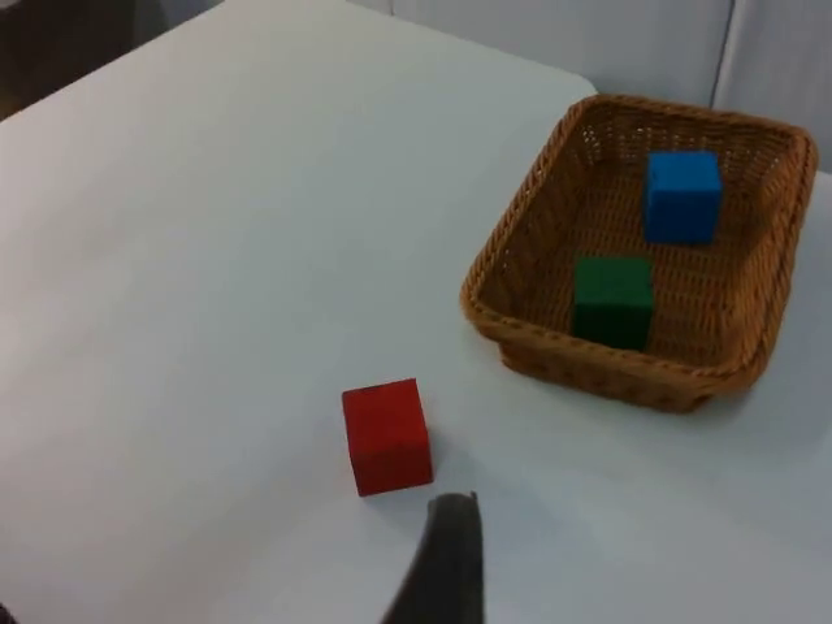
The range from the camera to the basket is 23.3 inches.
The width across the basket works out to 7.7 inches.
